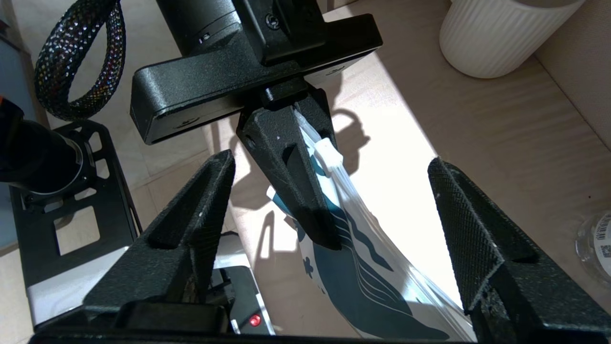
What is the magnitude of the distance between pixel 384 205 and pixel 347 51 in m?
0.165

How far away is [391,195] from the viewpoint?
287mm

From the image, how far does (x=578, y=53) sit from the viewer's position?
0.280 meters

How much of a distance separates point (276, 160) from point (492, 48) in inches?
10.13

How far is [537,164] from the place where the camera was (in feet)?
0.928

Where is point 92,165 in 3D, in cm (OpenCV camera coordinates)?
(-32.4, -0.7, 47.2)

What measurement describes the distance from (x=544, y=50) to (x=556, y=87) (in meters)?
0.039

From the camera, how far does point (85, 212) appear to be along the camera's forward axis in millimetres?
461

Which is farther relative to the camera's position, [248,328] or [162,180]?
[162,180]

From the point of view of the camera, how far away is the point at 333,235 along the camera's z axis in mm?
154

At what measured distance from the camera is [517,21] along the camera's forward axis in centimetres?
25.1

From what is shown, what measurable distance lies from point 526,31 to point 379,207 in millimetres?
194

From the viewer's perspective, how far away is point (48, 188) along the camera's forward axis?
1.423 feet

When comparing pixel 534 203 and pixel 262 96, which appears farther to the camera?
pixel 534 203

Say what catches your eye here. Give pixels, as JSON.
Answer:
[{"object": "teal horse", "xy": [363, 267]}, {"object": "clear bottle", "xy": [594, 244]}]

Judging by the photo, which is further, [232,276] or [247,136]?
[232,276]

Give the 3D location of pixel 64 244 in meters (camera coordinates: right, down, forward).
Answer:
(-0.346, 0.108, 0.443)

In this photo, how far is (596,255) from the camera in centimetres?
24.2
